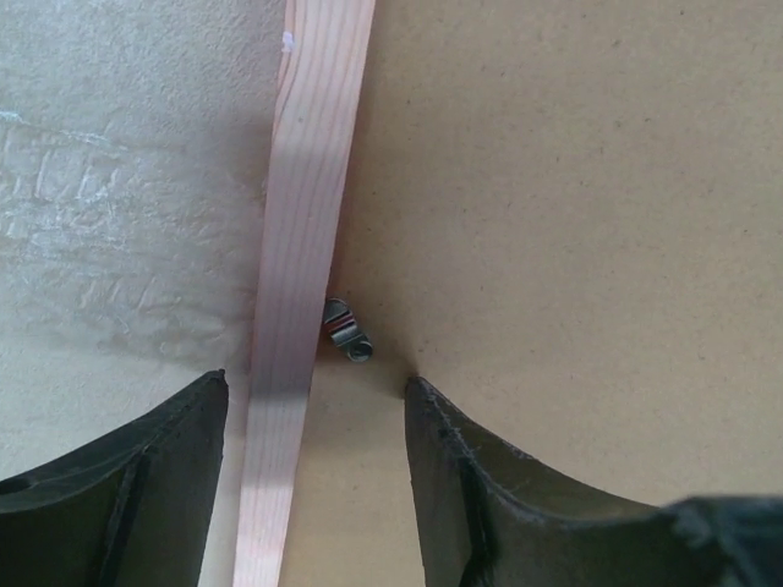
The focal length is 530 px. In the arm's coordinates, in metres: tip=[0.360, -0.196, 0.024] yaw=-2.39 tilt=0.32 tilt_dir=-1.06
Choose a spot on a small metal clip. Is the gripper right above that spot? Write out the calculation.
Small metal clip: at (341, 329)
Spot straight below the gripper: (316, 384)
Gap right in the image ~ 0.007 m
Gap up in the image ~ 0.018 m
Image right, in the arm's axes = (cos(yaw), sin(yaw)) = (cos(-2.39), sin(-2.39)) = (-0.731, -0.683)
Image up, in the arm's axes = (-sin(yaw), cos(yaw)) = (0.683, -0.731)
Move = gap right * image right + gap up * image up = 0.007 * (-0.731, -0.683) + 0.018 * (0.683, -0.731) = (0.007, -0.018) m
New position = tip + move = (0.360, -0.196) + (0.007, -0.018) = (0.367, -0.214) m
Distance to move = sqrt(0.007**2 + (-0.018)**2) = 0.019 m
Lined up (within 0.02 m)? 0.019 < 0.02, so yes
